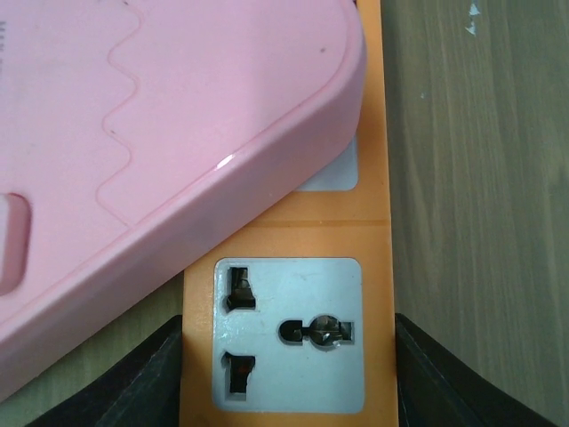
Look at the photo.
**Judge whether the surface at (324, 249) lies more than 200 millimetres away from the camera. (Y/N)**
N.

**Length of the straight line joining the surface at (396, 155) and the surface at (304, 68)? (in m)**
0.090 metres.

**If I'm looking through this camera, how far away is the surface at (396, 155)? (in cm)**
13.3 centimetres.

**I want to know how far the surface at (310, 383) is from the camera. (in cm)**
7.6 centimetres.

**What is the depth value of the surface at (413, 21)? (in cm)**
14.4 centimetres.

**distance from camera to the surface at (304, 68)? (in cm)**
5.3 centimetres.

